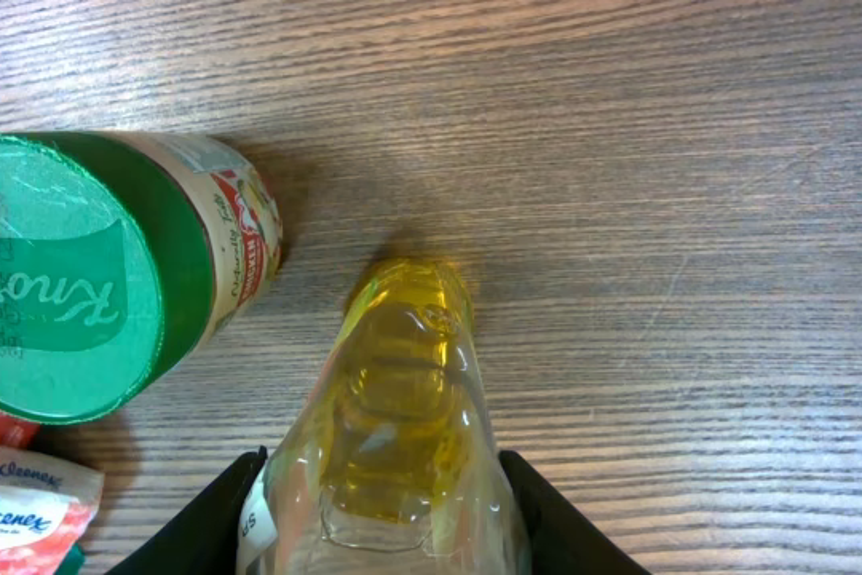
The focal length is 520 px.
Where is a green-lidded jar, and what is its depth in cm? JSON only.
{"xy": [85, 245], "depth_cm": 10.7}
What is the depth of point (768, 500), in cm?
19.1
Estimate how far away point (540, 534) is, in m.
0.068
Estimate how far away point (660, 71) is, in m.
0.158
